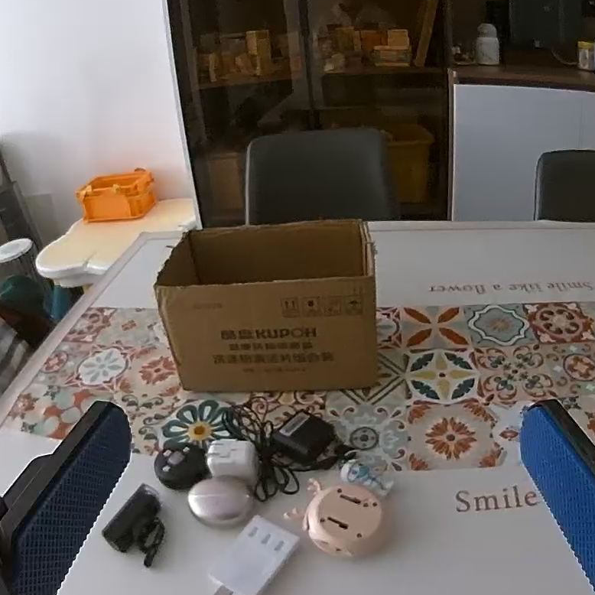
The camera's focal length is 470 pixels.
- the cardboard box seen at (273, 308) how wide
Round it.
- 9 inches
- i need the depth for the white adapter seen at (264, 546)
Round it.
- 14 inches
- What distance is the cardboard box seen at (273, 308) from the camera at? Round it.
- 19 inches
